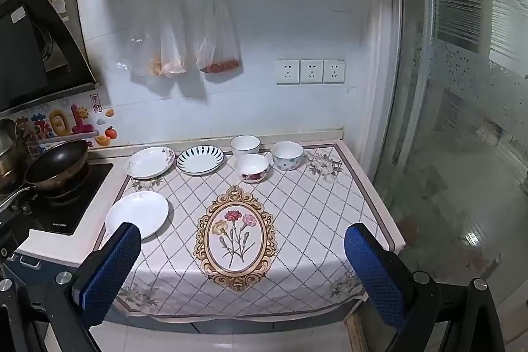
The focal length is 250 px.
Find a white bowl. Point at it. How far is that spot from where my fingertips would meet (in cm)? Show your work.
Where the fingertips would meet: at (245, 221), depth: about 12.9 cm
White bowl: at (243, 145), depth: about 91.0 cm
Forward = object depth - fingertip depth = 91.0 - 12.9 = 78.1 cm
Right of the fingertips: about 0.0 cm
Down from the fingertips: about -6.8 cm
Total distance = sqrt(forward^2 + right^2 + down^2) = sqrt(78.1^2 + 0.0^2 + (-6.8)^2) = 78.4 cm
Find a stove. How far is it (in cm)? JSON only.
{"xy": [60, 211], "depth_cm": 69.8}
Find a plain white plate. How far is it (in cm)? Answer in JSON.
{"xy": [146, 209], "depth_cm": 70.6}
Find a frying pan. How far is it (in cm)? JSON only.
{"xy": [55, 166], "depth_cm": 81.3}
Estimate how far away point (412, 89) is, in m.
0.609
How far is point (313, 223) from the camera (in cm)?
63.1
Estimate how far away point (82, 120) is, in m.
0.906
